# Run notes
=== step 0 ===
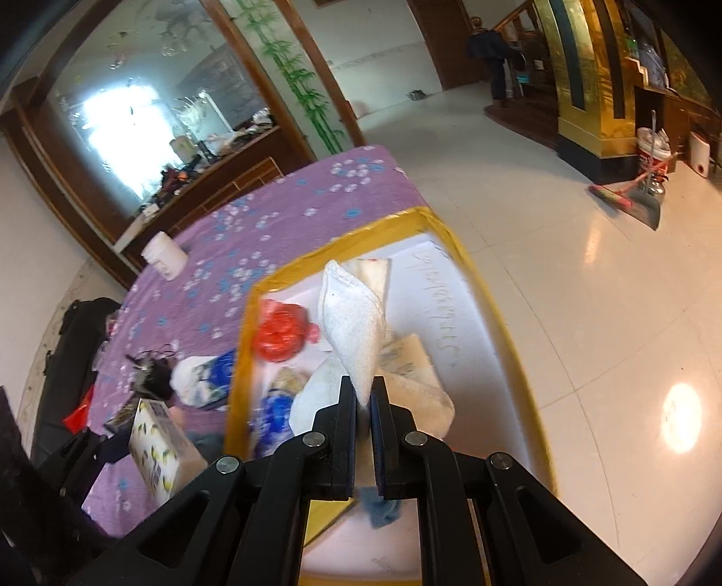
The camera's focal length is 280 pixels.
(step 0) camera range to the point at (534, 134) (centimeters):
160.1
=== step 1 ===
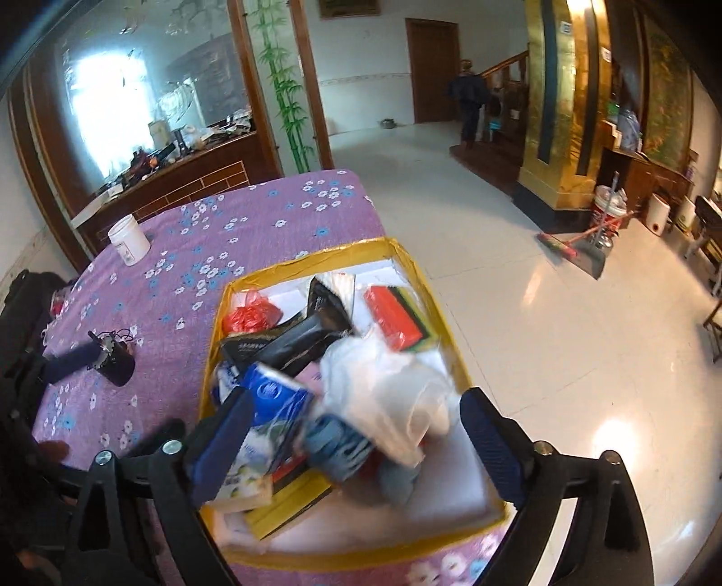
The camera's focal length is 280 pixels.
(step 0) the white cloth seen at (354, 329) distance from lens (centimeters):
11.7
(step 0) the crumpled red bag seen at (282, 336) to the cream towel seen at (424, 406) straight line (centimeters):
17.7
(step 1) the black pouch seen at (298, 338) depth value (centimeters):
23.4
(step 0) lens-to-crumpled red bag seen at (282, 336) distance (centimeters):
27.1
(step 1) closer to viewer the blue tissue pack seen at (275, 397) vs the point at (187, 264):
blue tissue pack seen at (275, 397)
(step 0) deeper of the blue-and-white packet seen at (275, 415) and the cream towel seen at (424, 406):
blue-and-white packet
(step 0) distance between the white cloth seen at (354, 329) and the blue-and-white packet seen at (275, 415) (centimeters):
13.7
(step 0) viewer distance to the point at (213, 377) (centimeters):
27.6
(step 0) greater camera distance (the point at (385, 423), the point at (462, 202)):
point at (462, 202)
